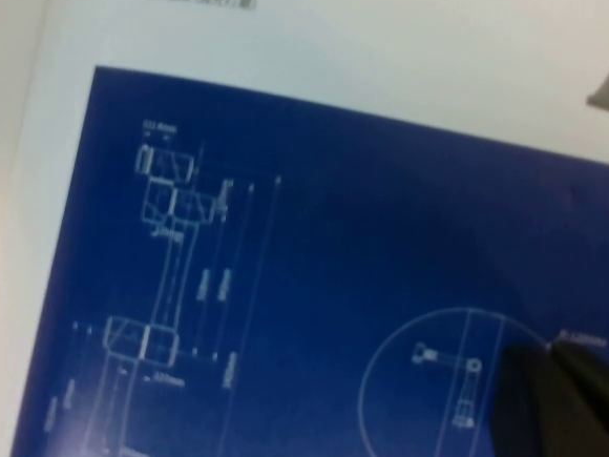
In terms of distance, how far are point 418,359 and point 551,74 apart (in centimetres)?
5.9

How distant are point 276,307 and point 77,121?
5.9 centimetres

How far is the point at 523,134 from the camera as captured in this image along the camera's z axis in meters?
0.121

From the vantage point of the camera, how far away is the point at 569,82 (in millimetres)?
120

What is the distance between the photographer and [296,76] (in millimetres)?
129

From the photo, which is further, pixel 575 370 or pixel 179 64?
pixel 179 64

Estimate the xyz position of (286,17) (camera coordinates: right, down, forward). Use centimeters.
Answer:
(-0.4, -4.3, 13.0)

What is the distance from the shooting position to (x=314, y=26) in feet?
0.422

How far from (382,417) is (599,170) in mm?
62

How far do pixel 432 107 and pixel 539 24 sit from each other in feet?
0.079

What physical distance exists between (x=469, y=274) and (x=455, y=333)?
0.038ft

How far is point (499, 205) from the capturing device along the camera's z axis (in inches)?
4.79

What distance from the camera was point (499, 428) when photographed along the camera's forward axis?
11.8 centimetres

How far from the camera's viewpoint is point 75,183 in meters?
0.138

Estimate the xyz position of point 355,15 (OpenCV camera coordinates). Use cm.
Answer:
(1.0, -4.2, 12.7)

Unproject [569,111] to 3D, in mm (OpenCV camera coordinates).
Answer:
(49, -22, 120)

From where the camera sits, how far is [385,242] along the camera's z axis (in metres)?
0.125

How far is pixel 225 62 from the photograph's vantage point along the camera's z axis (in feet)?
0.433

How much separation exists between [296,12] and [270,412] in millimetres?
81
